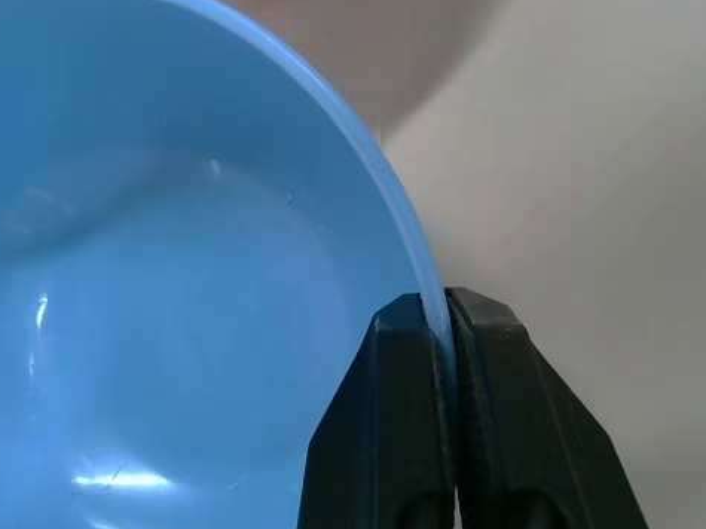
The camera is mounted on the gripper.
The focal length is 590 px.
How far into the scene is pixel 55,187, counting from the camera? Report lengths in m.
Pixel 55,187 sits about 0.135 metres away.

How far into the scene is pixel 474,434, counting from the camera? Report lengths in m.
Pixel 474,434 sits about 0.068 metres away.

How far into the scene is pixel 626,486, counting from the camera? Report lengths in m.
Pixel 626,486 sits about 0.061 metres away.

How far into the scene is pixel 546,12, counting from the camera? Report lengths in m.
Pixel 546,12 sits about 0.132 metres away.

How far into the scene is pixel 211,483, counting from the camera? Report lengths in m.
Pixel 211,483 sits about 0.139 metres away.

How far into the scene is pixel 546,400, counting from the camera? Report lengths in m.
Pixel 546,400 sits about 0.067 metres away.

